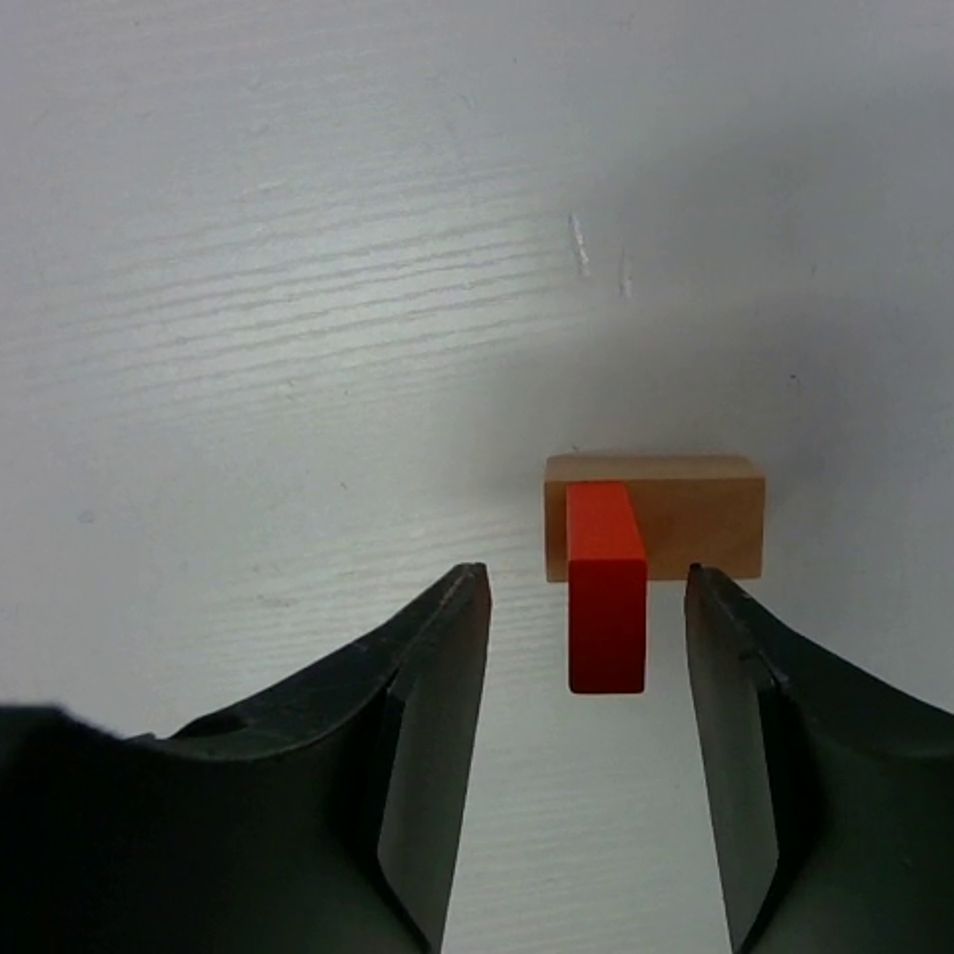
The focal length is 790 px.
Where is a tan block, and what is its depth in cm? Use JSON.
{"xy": [698, 505], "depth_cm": 17.4}
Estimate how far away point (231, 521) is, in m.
0.200
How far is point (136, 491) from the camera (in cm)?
19.8
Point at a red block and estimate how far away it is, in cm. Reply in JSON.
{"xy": [605, 545], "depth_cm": 13.4}
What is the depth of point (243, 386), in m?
0.192
